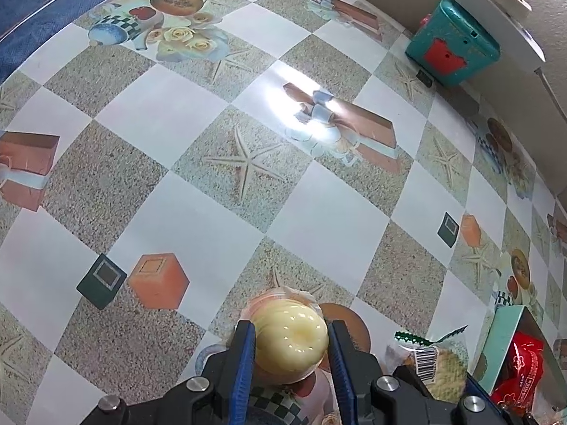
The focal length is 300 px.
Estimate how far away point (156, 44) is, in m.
0.161
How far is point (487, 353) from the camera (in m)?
0.197
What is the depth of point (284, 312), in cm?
12.3
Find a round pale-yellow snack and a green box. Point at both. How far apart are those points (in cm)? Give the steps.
Round pale-yellow snack: pixel (290, 334), depth ~ 11.7 cm
Green box: pixel (511, 318), depth ~ 19.5 cm
Offset across the image ~ 19.1 cm
Depth offset = 19.5 - 11.7 = 7.8 cm
Distance = sqrt(offset across the image**2 + depth offset**2) = sqrt(19.1**2 + 7.8**2) = 20.6 cm
